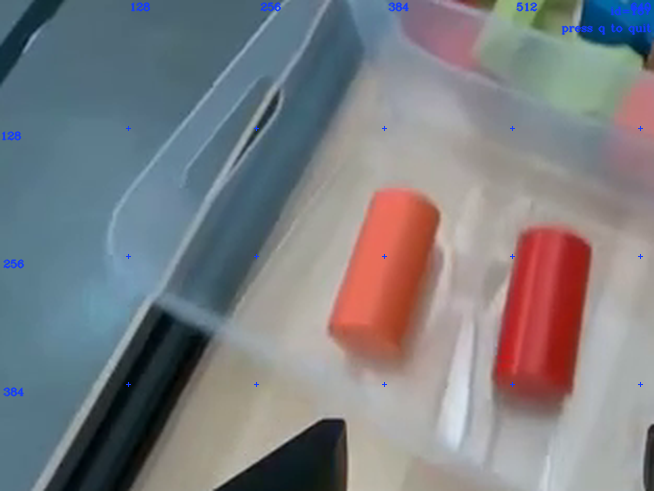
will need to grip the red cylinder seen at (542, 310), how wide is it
roughly 1.2 in
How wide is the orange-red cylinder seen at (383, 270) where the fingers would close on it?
roughly 1.2 in
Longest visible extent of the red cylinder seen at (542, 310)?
roughly 2.6 in
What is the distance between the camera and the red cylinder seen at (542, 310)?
roughly 9.6 in
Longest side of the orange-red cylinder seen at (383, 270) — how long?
roughly 2.6 in
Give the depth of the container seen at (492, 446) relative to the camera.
roughly 10.1 in
